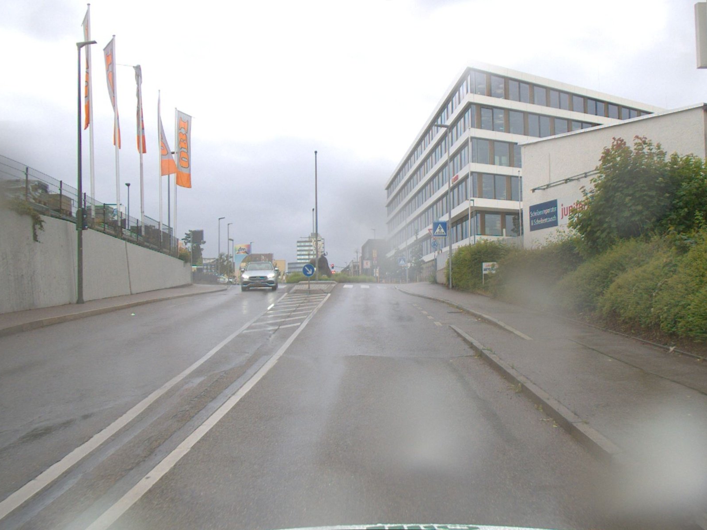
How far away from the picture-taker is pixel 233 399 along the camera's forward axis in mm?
8217

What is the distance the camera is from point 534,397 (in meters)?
8.04

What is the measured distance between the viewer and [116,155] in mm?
31523

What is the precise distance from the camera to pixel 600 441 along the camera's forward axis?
5660 millimetres

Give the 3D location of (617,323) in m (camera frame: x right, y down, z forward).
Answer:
(5.05, 1.08, 13.41)

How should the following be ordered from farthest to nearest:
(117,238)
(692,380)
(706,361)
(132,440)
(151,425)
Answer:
(117,238) → (706,361) → (692,380) → (151,425) → (132,440)

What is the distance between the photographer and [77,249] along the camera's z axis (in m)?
23.8

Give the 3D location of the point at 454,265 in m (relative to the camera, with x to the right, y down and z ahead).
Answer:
(5.17, 0.04, 36.28)

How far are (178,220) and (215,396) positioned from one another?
1421 inches

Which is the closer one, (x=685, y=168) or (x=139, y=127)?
(x=685, y=168)

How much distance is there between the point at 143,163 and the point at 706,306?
30351 mm

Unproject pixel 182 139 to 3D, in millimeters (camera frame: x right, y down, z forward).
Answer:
(-10407, -7299, 43887)

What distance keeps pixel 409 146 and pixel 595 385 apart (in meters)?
29.3

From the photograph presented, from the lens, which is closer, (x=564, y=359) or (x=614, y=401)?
(x=614, y=401)

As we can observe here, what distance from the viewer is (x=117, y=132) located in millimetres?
31627

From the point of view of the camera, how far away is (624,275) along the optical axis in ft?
46.7

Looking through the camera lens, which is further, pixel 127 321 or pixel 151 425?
pixel 127 321

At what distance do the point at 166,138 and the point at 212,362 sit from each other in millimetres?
32033

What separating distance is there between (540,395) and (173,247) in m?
35.8

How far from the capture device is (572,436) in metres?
6.38

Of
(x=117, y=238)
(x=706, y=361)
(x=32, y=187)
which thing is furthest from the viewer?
(x=117, y=238)

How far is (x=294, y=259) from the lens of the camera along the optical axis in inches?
1362

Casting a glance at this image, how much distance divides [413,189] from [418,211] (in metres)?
1.12
